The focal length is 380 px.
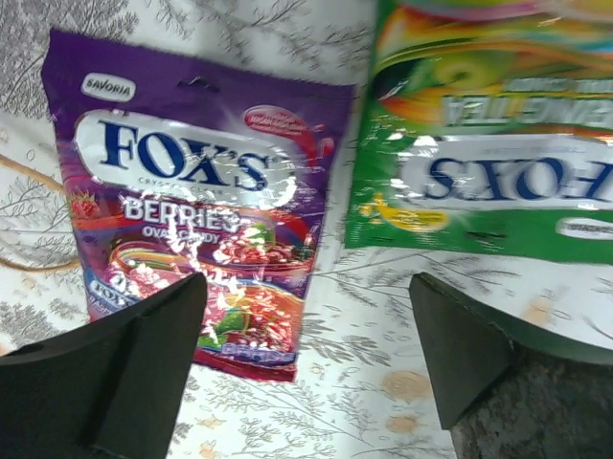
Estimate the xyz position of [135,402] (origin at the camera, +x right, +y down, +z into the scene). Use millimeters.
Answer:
(-42, 41, 90)

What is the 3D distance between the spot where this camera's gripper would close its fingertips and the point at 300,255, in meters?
0.03

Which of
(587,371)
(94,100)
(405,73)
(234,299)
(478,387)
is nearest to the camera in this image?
(587,371)

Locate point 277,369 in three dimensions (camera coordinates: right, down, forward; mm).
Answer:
(-19, 81, 222)

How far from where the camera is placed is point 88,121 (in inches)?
6.31

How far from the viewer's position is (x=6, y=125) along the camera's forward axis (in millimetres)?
190

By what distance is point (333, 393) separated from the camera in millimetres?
251

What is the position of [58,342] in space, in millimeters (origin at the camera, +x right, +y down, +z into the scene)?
(-55, 24, 81)

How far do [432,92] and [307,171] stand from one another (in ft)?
0.19

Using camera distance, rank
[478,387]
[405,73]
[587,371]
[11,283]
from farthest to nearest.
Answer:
[11,283], [405,73], [478,387], [587,371]

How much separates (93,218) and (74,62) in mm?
70

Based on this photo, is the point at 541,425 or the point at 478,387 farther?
the point at 478,387

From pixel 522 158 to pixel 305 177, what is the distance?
0.09 m

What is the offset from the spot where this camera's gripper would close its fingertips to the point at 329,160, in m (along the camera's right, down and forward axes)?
(0.009, -0.049, 0.008)

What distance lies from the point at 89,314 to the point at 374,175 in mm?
186

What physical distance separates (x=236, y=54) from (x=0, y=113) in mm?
130

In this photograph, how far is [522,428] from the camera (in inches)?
2.83

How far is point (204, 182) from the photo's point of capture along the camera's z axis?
0.17 metres

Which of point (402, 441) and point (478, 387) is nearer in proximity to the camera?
point (478, 387)

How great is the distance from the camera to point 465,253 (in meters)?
0.19

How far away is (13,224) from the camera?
0.730 ft

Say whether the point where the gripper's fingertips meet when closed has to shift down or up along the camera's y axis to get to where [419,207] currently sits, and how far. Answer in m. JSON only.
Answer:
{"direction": "up", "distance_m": 0.030}

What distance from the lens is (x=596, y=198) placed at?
0.15 meters

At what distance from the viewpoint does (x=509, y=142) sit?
14.0 centimetres

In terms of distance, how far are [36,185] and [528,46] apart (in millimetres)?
239

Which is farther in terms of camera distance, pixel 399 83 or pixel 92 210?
pixel 92 210

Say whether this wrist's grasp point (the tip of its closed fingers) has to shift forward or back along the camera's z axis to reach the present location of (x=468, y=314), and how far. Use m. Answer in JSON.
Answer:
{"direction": "back", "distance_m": 0.052}
